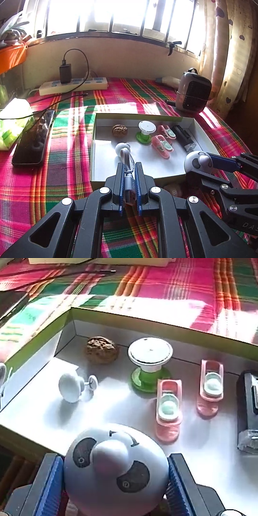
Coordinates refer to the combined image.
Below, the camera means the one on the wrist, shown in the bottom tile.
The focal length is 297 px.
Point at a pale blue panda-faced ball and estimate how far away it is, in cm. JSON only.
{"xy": [113, 481], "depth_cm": 10.6}
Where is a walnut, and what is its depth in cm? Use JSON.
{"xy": [101, 351], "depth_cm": 25.0}
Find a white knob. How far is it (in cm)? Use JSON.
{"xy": [71, 386], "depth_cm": 22.8}
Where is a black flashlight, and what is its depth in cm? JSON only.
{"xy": [255, 411], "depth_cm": 18.5}
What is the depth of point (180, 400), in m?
0.203
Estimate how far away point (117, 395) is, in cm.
23.9
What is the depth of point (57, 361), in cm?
27.7
